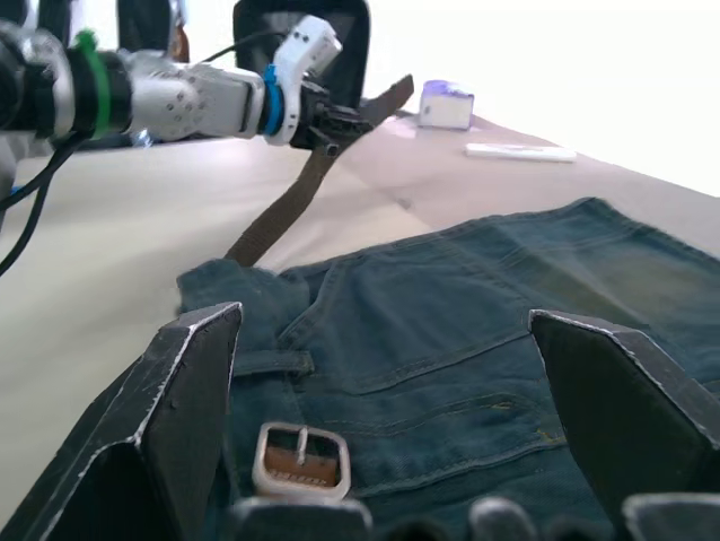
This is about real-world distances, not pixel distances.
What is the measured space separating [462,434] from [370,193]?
0.350 meters

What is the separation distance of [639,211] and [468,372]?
0.377m

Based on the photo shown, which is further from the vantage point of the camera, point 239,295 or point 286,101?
point 286,101

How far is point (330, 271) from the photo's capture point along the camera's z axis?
0.361m

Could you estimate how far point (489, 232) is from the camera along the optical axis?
17.13 inches

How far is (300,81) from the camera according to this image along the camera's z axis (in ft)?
1.274

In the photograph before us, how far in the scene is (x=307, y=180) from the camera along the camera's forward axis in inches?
17.54

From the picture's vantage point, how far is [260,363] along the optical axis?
25.2 centimetres

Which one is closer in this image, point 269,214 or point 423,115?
point 269,214

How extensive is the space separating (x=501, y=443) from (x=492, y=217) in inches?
11.21

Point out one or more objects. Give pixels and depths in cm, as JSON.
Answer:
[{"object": "buckle", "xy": [301, 460], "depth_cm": 19.6}]

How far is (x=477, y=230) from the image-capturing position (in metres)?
0.436

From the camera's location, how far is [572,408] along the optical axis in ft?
0.280

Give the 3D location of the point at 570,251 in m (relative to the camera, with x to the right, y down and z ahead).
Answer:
(0.200, -0.018, 0.416)

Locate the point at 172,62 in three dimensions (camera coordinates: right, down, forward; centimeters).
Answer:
(-14.0, -15.5, 32.6)

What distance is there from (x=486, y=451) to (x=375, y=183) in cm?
39.3

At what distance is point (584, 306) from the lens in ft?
1.105

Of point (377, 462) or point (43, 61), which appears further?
point (43, 61)
